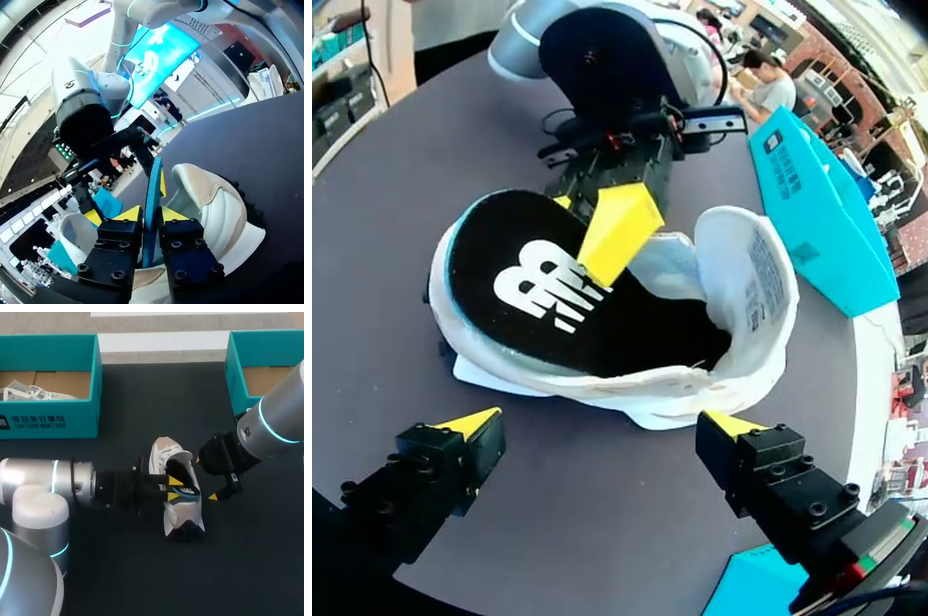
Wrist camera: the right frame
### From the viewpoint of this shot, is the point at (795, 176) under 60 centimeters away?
Yep.

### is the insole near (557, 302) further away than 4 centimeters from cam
Yep.

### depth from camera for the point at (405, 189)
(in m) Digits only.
0.194

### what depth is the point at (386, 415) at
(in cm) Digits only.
13.6

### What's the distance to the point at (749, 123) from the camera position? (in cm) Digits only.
58.2

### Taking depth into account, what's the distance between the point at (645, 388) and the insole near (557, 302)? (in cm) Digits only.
5.4

